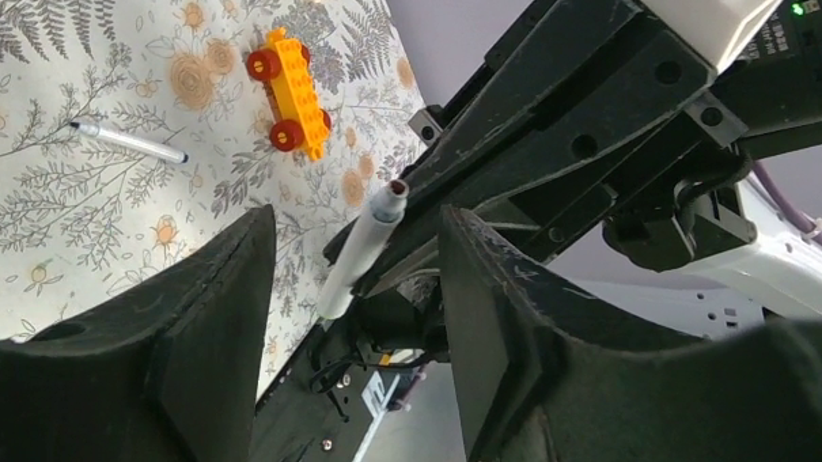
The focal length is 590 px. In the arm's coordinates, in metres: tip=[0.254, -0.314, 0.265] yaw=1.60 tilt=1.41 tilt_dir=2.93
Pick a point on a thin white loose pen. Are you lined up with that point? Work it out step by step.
Thin white loose pen: at (125, 141)
Where the gripper would land if lowered vertically: (361, 221)
Error right in the image ≈ 0.085 m (measured in the arm's xy plane; from this camera angle, the point appears left of the landing spot)
Error up in the image ≈ 0.113 m
Image right, in the arm's axes = (cos(yaw), sin(yaw)) = (cos(1.60), sin(1.60)) = (-0.029, 1.000)
Image up, in the arm's axes = (-sin(yaw), cos(yaw)) = (-1.000, -0.029)
Move = error right × image right + error up × image up = 0.085 × (-0.029, 1.000) + 0.113 × (-1.000, -0.029) = (-0.115, 0.082) m
Target = tip + move = (0.254, -0.314) + (-0.115, 0.082) = (0.139, -0.232) m
Length of the move = √((-0.115)² + 0.082²) = 0.141 m
Lined up (within 0.02 m)? 0.141 ≥ 0.02, so no
